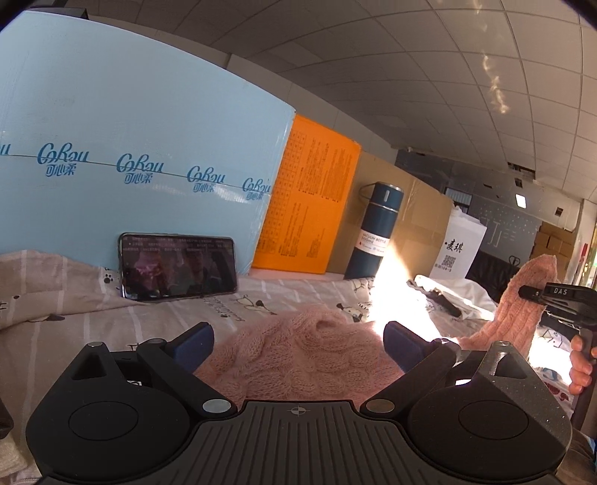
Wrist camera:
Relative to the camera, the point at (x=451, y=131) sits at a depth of 3.75 m.
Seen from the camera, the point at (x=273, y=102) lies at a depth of 0.34 m.
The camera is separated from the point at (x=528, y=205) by 4.36 m.
